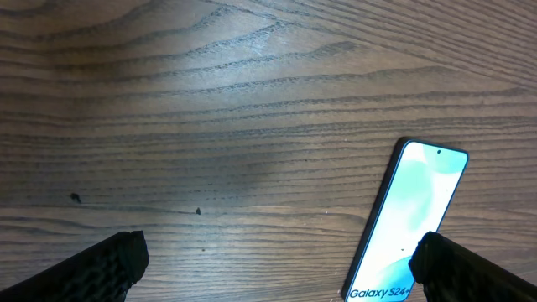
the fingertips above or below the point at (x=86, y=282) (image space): above
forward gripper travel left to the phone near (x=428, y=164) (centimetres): 12.1
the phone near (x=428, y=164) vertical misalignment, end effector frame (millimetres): 33 down
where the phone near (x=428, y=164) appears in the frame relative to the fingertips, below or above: above
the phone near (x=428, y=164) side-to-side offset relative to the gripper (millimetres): 129 right
